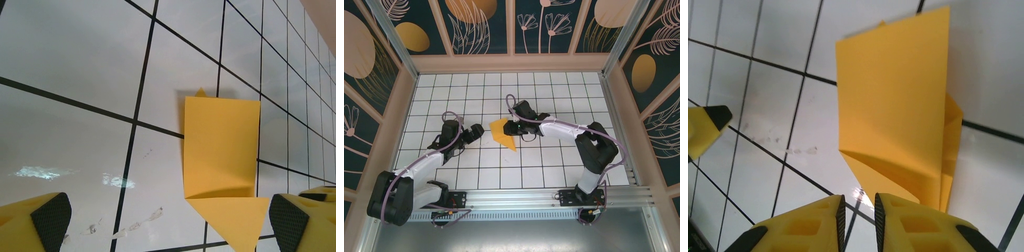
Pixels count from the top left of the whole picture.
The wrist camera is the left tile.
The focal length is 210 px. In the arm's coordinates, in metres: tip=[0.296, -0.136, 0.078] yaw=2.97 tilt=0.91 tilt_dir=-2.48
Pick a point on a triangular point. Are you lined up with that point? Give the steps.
Triangular point: pixel (236, 218)
Spot straight below the gripper: (104, 187)
Offset right in the picture ≈ 0.149 m
Offset up in the picture ≈ -0.043 m
Picture right, in the arm's axes = (cos(yaw), sin(yaw)) = (cos(2.97), sin(2.97)) = (-0.985, 0.171)
Picture up, in the arm's axes = (-sin(yaw), cos(yaw)) = (-0.171, -0.985)
Move = offset right × picture right + offset up × picture up = 0.149 × (-0.985, 0.171) + (-0.043) × (-0.171, -0.985) = (-0.139, 0.068) m
Target = tip + move = (0.296, -0.136) + (-0.139, 0.068) = (0.157, -0.068) m
Length of the move = √((-0.139)² + 0.068²) = 0.155 m
Lined up (within 0.02 m)? 0.155 ≥ 0.02, so no
